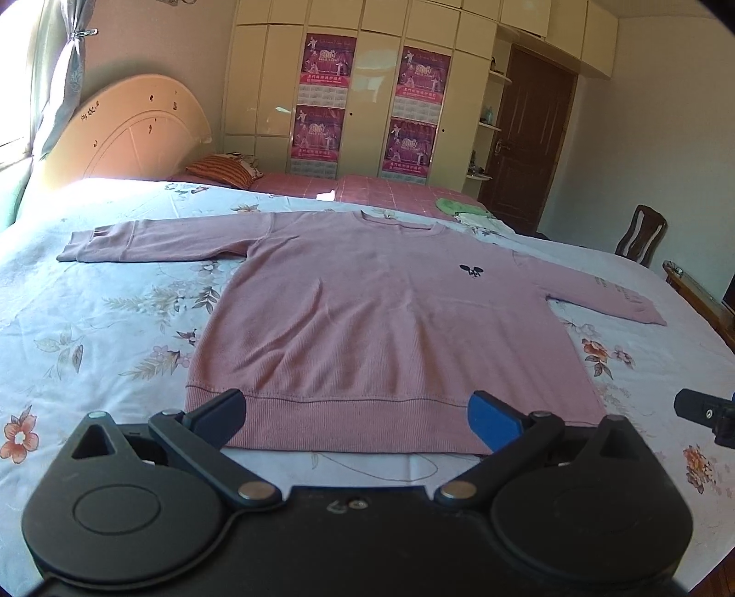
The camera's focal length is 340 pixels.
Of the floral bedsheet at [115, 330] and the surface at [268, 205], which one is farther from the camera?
the surface at [268, 205]

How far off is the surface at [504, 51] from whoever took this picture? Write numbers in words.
two hundred twenty-nine centimetres

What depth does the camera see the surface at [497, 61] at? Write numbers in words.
two hundred thirty-four centimetres

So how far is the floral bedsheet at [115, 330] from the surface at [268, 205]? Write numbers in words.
forty-six centimetres

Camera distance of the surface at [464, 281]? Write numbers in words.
fifty-four centimetres

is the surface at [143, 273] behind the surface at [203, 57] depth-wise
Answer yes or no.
no

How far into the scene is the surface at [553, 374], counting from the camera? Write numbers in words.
thirty-seven centimetres

